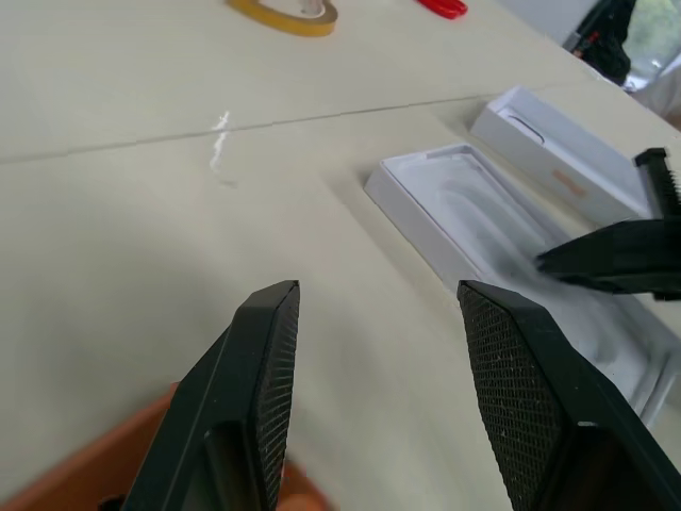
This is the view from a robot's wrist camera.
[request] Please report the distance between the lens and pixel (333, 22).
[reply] 37.1 cm from the camera.
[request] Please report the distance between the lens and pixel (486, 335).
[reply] 8.5 cm from the camera.
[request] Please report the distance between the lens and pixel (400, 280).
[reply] 20.9 cm from the camera.
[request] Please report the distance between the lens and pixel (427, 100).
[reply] 36.2 cm from the camera.
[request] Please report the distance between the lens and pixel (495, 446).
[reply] 7.9 cm from the camera.
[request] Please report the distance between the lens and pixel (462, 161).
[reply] 30.0 cm from the camera.
